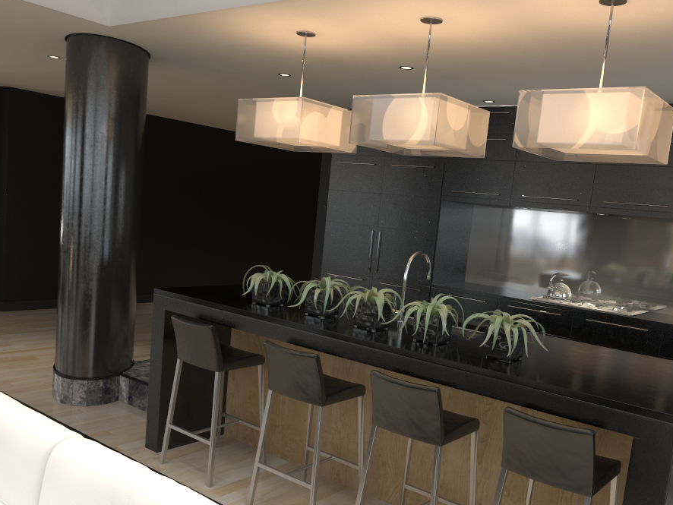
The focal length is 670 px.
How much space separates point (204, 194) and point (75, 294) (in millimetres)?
5798

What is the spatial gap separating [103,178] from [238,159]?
6.25 meters

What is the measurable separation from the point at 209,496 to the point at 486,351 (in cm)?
181

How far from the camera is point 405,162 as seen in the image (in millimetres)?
6802

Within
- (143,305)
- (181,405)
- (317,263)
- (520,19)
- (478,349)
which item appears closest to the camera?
(478,349)

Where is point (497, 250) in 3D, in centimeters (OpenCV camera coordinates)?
(165, -1, 691)

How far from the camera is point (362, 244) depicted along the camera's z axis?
7127mm

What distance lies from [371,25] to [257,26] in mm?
742

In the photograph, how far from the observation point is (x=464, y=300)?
6.37m

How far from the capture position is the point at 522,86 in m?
5.21

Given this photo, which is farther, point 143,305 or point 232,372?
point 143,305

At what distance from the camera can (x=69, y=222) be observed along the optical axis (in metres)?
5.03

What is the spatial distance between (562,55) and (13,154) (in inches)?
266

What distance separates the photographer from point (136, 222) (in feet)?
17.6

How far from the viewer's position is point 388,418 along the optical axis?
122 inches

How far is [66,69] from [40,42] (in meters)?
0.54

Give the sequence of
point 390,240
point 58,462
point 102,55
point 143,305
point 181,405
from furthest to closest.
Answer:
point 143,305, point 390,240, point 102,55, point 181,405, point 58,462

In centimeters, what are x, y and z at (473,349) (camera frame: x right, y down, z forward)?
(67, 48, 326)

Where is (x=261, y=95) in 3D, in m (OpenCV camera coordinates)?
(-0.76, -1.59, 6.96)

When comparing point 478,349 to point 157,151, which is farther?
point 157,151

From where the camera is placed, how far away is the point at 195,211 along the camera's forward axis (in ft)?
34.7

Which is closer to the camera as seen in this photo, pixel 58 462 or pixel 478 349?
pixel 58 462

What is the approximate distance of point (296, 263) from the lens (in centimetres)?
1257
